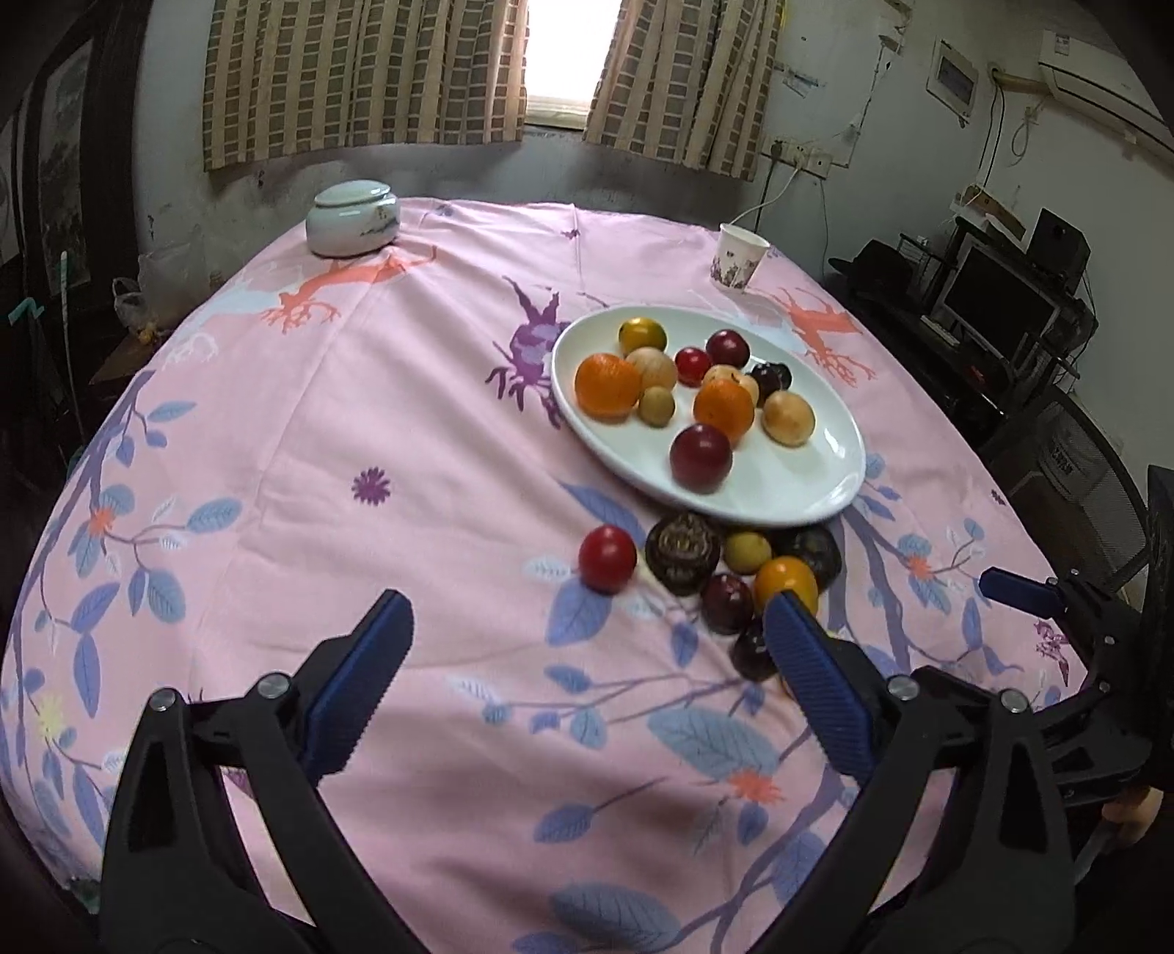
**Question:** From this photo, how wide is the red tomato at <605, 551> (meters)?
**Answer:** 0.030m

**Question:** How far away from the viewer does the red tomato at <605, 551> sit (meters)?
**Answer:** 0.219m

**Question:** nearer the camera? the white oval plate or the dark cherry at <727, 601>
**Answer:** The dark cherry

